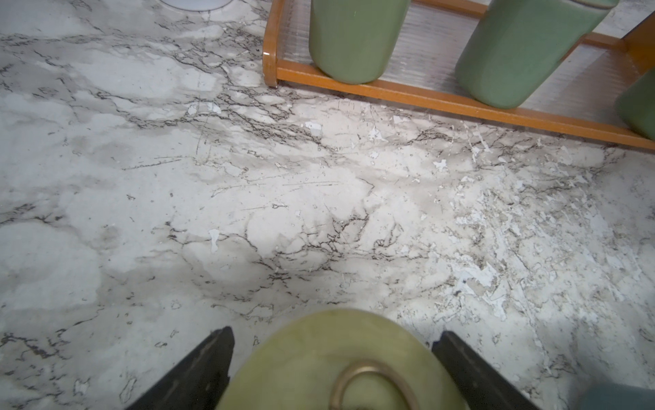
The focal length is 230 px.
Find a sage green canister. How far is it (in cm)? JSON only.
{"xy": [353, 27], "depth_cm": 16.3}
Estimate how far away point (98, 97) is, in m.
0.187
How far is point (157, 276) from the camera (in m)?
0.146
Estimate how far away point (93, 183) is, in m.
0.161
